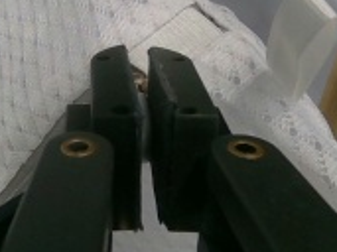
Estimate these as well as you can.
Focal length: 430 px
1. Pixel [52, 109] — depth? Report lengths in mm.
157 mm
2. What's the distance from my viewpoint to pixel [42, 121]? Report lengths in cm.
15.3 cm
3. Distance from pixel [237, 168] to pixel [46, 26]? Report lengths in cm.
11.5 cm
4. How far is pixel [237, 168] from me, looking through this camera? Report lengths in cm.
7.3 cm
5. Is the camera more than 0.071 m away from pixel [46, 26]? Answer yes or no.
Yes
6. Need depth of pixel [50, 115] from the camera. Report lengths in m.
0.156 m
